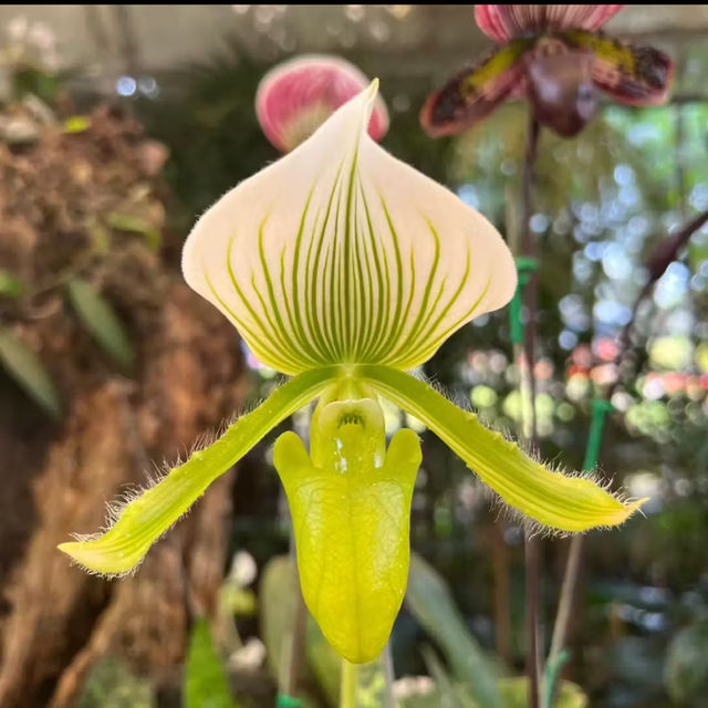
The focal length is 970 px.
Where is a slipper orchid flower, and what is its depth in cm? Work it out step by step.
Pixel: (347, 346)
Endpoints: (352, 99), (352, 660)
Apparent size = 660 − 99 = 561 px
Physical size ≈ 10.3 cm
Depth = focal length × physical size / apparent size = 970 × 10.3 / 561 = 17.8 cm
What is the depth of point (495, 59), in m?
0.23
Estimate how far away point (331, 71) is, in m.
0.27
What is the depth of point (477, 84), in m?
0.24
